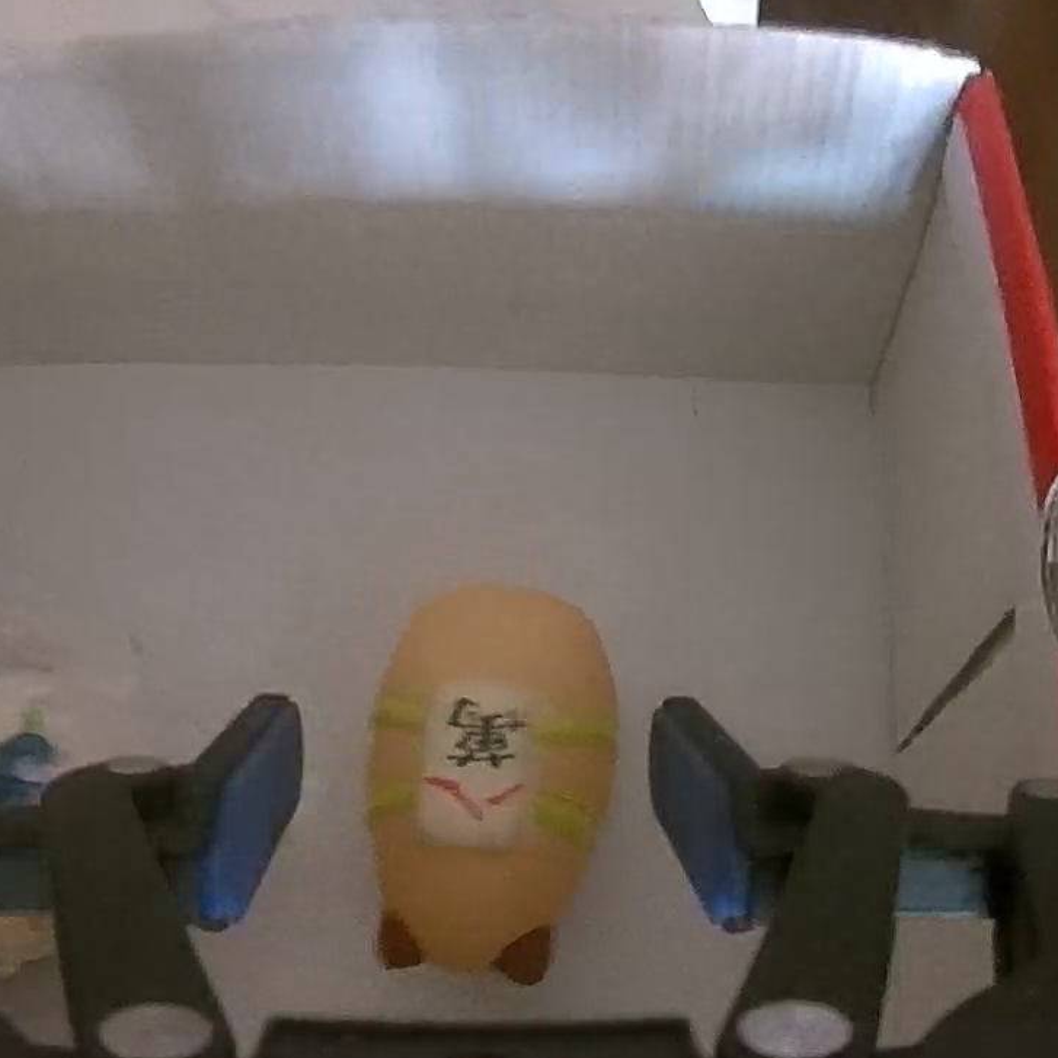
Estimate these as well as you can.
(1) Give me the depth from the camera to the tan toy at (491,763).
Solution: about 0.184 m
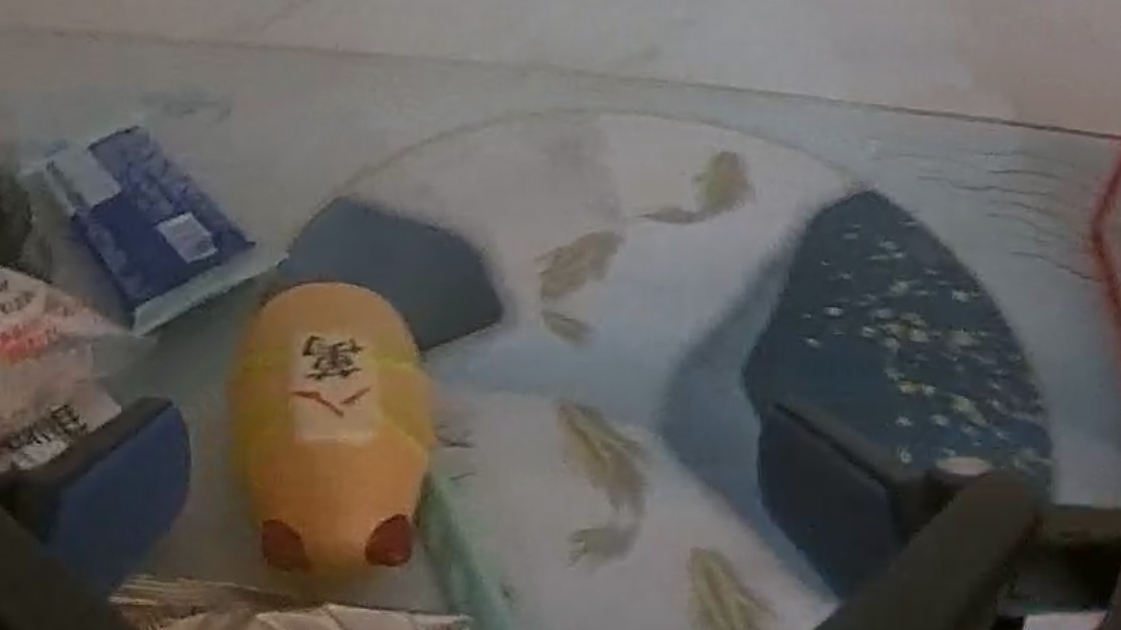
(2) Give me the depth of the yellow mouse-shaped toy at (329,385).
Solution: about 0.227 m
